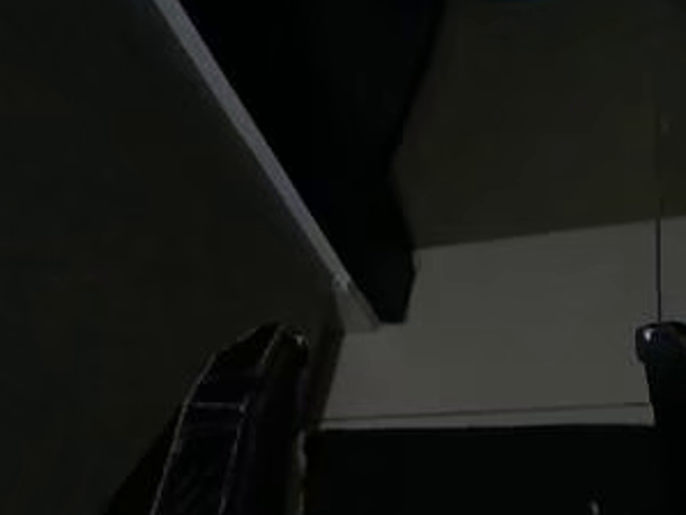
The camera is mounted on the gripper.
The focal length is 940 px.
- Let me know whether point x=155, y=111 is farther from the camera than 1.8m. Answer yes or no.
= no
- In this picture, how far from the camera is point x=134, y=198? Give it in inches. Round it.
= 32
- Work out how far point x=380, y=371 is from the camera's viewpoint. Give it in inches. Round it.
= 44
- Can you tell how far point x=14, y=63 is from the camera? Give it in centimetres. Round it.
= 71
